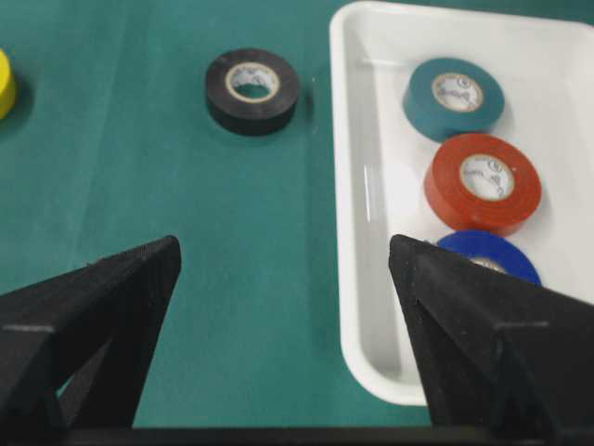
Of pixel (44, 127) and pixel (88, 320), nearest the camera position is pixel (88, 320).
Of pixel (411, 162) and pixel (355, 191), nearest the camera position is pixel (355, 191).
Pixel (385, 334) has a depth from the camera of 35.1 cm.
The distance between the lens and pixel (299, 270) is 36.6 cm.
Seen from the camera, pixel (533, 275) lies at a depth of 35.8 cm.
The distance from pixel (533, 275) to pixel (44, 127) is 32.2 cm.
